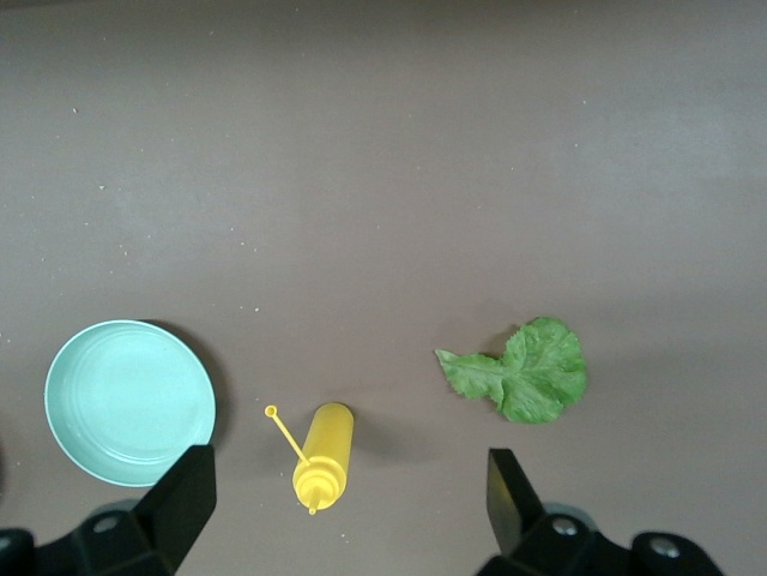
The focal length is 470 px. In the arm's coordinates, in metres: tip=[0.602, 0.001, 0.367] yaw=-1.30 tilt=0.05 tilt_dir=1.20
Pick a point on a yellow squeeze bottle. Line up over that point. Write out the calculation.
Yellow squeeze bottle: pixel (320, 471)
Where the gripper would land: (387, 314)
Gap right in the picture ~ -0.056 m
Gap up in the picture ~ -0.115 m
Picture right, in the arm's axes = (cos(yaw), sin(yaw)) = (cos(-1.30), sin(-1.30)) = (0.267, -0.964)
Picture up, in the arm's axes = (-sin(yaw), cos(yaw)) = (0.964, 0.267)
Move = gap right * picture right + gap up * picture up = -0.056 * (0.267, -0.964) + (-0.115) * (0.964, 0.267) = (-0.126, 0.023) m
Goal = tip + move = (0.602, 0.001) + (-0.126, 0.023) = (0.476, 0.024) m
Distance to move = sqrt((-0.126)**2 + 0.023**2) = 0.128 m
Lined up to begin with (within 0.02 m)? 0.128 >= 0.02, so no
